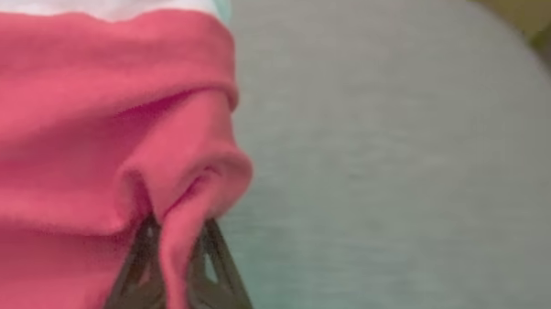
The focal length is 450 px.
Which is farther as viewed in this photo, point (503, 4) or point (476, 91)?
point (503, 4)

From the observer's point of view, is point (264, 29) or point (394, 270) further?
point (264, 29)

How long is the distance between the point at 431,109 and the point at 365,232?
0.082m

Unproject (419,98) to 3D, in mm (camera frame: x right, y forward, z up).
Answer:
(66, 235, 26)

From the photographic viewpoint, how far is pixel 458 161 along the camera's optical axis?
217 mm

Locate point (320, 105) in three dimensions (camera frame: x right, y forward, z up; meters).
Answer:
(0.019, 0.211, 0.021)

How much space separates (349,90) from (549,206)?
0.099 m

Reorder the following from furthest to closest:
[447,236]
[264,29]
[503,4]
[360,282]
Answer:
[503,4]
[264,29]
[447,236]
[360,282]

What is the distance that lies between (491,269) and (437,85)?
0.094 metres

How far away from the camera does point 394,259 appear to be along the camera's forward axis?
17.8cm

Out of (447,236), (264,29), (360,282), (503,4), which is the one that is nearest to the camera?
(360,282)

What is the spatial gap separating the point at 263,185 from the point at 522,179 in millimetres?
122

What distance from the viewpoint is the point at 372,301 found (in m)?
0.165

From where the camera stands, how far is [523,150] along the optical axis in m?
0.237

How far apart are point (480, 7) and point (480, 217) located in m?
0.160

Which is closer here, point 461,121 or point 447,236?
point 447,236

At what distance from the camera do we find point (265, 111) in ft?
0.650

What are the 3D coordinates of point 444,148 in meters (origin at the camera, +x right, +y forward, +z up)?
(0.072, 0.219, 0.002)

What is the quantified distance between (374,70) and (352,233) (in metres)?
0.093

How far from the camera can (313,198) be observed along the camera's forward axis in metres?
0.180

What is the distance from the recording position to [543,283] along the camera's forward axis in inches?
7.73

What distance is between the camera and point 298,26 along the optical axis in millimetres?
240

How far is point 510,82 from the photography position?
0.875 ft
